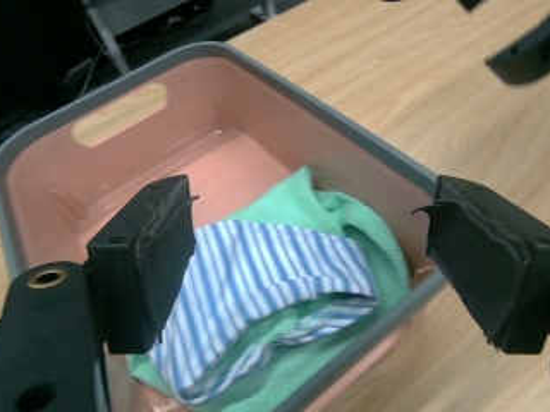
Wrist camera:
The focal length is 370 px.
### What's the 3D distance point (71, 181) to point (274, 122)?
0.173 m.

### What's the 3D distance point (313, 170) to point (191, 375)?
0.159 m.

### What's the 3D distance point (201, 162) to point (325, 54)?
0.202 m.

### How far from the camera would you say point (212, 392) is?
0.196 m.

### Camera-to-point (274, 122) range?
0.292 m.

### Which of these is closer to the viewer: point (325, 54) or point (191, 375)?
Point (191, 375).

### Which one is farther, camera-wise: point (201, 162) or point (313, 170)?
Point (201, 162).

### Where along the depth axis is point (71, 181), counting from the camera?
0.308 m.

